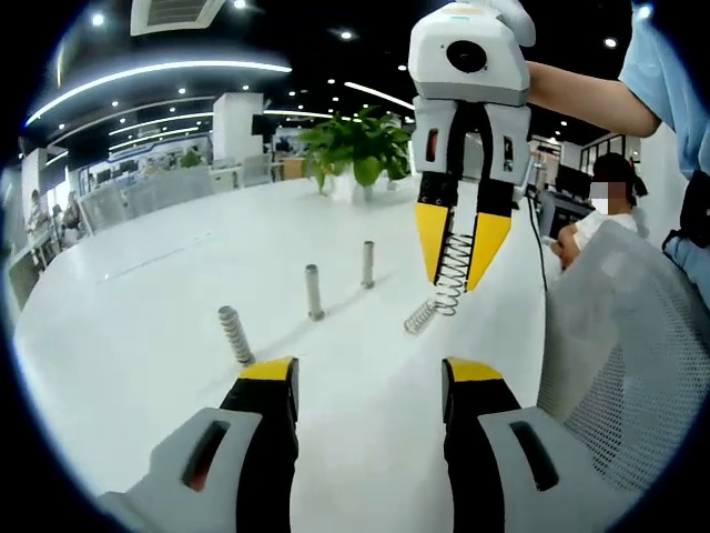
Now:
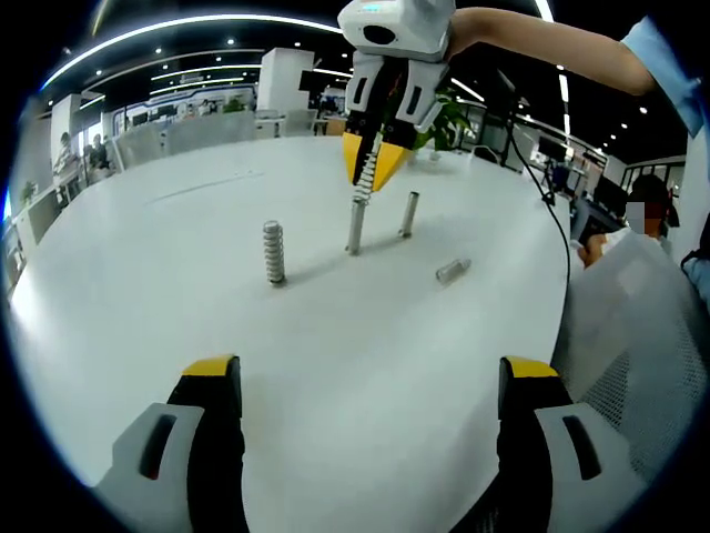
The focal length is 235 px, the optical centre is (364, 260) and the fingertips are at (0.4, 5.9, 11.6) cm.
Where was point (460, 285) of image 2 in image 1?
[432, 330]
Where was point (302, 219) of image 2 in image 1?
[263, 286]
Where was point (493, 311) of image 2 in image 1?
[470, 350]
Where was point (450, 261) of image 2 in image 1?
[419, 305]
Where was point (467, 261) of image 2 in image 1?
[436, 302]
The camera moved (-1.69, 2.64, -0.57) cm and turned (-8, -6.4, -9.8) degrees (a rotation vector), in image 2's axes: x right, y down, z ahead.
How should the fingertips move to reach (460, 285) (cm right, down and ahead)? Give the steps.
Same point in image 1: (432, 330)
Lens distortion: too large to triangulate
Estimated depth ≈ 23.4 cm
Right of the camera ≈ 10.1 cm
Down from the camera ≈ 2.7 cm
Offset = (right, down, depth) − fingertips = (10.1, 2.7, 23.4) − (0.4, 5.9, 11.6) = (9.7, -3.2, 11.8) cm
Between the fingers? no
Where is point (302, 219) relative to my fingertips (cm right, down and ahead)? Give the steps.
Same point in image 1: (263, 286)
Lens distortion: too large to triangulate
Estimated depth ≈ 31.0 cm
Right of the camera ≈ -8.5 cm
Down from the camera ≈ -5.6 cm
Offset = (right, down, depth) − fingertips = (-8.5, -5.6, 31.0) − (0.4, 5.9, 11.6) = (-8.9, -11.5, 19.4) cm
Between the fingers? no
